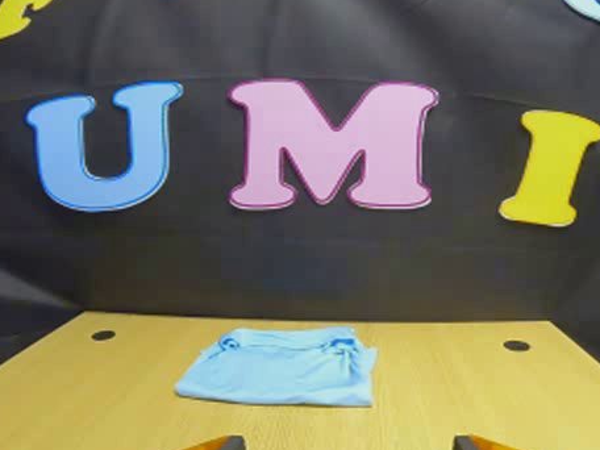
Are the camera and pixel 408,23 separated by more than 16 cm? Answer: Yes.
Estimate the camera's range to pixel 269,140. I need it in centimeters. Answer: 42.1 cm.
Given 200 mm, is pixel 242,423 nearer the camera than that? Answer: No.
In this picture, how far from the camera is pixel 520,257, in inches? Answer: 17.3 in.
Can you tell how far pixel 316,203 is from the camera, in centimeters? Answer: 44.0 cm.
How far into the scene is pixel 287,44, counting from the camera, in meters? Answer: 0.390 m.
